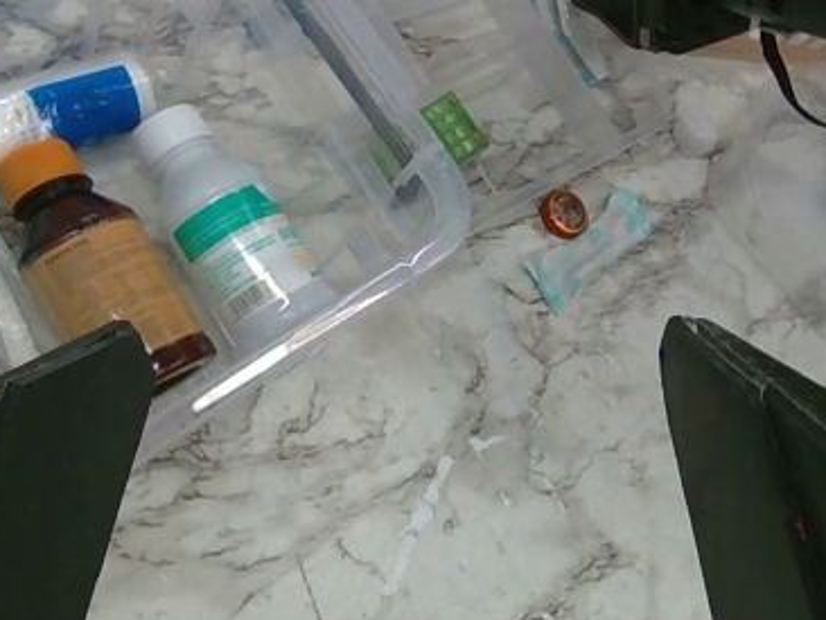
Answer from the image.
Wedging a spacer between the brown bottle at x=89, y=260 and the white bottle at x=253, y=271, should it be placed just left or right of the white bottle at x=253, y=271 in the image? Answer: Left.
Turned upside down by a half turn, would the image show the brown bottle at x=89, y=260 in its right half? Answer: Yes.
